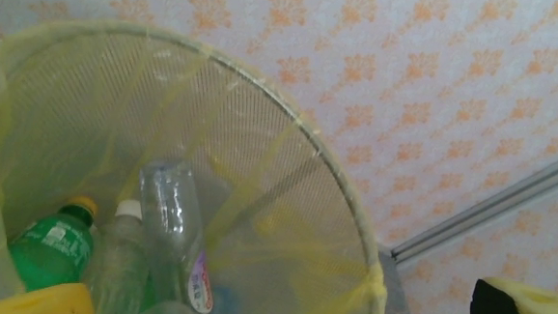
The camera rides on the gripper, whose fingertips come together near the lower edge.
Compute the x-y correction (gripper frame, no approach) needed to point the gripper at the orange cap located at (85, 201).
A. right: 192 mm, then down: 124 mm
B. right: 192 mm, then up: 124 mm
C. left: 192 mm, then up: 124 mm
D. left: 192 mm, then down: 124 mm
D
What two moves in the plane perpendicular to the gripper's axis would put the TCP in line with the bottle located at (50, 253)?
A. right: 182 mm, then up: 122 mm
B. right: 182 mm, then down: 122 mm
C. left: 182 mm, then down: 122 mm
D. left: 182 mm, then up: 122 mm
C
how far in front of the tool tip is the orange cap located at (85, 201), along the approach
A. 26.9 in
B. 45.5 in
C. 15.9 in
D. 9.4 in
D
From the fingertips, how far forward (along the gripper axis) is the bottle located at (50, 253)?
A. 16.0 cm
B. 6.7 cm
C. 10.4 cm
A
